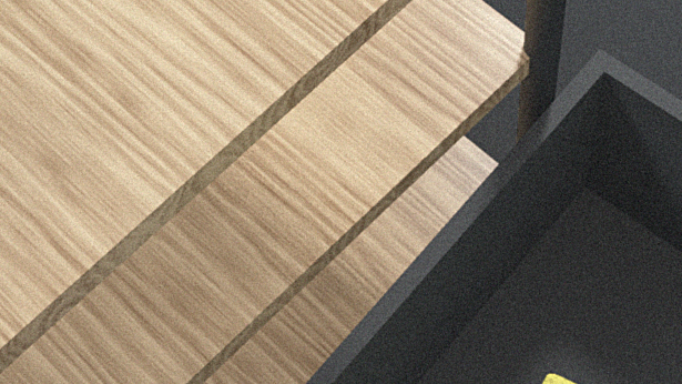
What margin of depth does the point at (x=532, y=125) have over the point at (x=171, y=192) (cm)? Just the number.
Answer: 19.6
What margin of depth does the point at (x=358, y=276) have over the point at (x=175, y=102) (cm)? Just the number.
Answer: 26.9
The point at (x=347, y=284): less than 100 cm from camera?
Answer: Yes.
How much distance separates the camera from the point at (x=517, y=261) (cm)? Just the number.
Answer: 80.5
